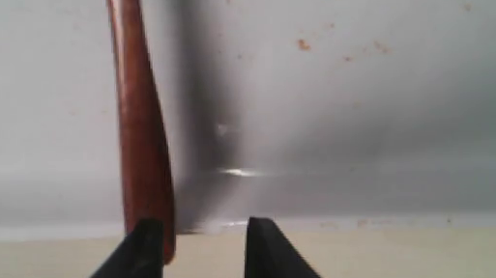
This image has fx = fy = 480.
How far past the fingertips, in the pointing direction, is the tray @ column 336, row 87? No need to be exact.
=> 3 centimeters.
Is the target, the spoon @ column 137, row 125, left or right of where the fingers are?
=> From what I can see, left.
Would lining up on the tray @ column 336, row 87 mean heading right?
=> Yes
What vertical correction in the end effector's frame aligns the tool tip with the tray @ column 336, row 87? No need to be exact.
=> Move the gripper 3 centimeters up.
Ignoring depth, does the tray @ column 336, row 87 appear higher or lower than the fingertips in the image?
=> In the image, the tray @ column 336, row 87 appears higher than the fingertips.
